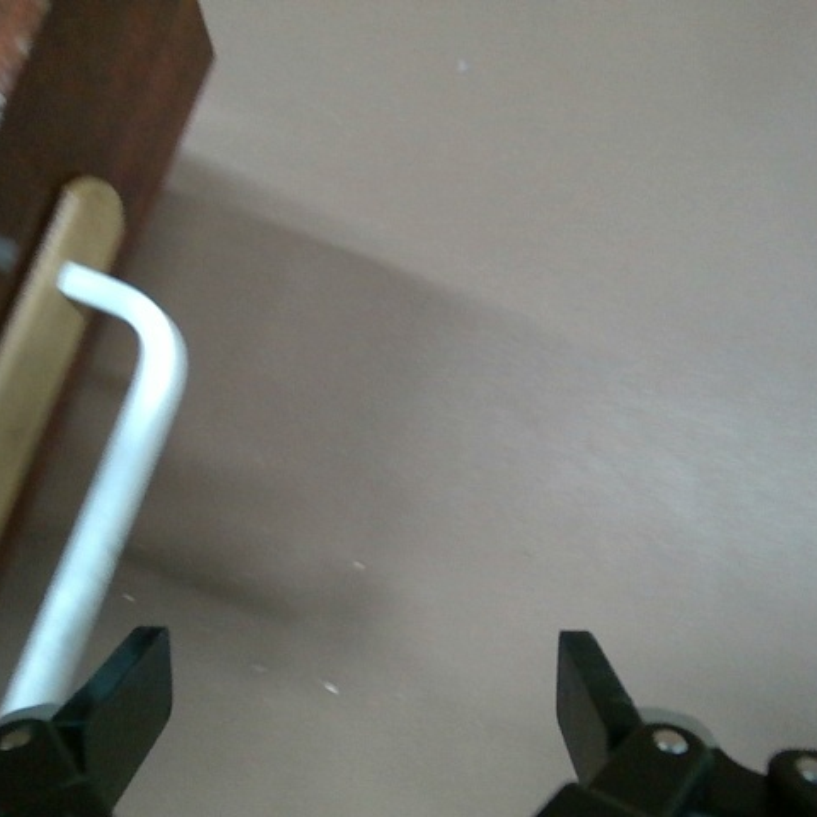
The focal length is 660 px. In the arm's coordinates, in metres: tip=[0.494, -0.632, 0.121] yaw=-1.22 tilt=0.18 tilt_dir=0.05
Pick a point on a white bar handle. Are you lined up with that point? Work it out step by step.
White bar handle: pixel (43, 679)
Spot straight below the gripper: (367, 582)
Error right in the image ~ -0.059 m
Error up in the image ~ 0.010 m (measured parallel to the ground, though from here the point appears below the landing spot)
Image right, in the arm's axes = (cos(yaw), sin(yaw)) = (cos(-1.22), sin(-1.22)) = (0.344, -0.939)
Image up, in the arm's axes = (-sin(yaw), cos(yaw)) = (0.939, 0.344)
Move = error right * image right + error up * image up = -0.059 * (0.344, -0.939) + 0.010 * (0.939, 0.344) = (-0.011, 0.059) m
New position = tip + move = (0.494, -0.632) + (-0.011, 0.059) = (0.483, -0.573) m
Distance to move = sqrt((-0.011)**2 + 0.059**2) = 0.060 m
Lined up (within 0.02 m)? 0.060 >= 0.02, so no
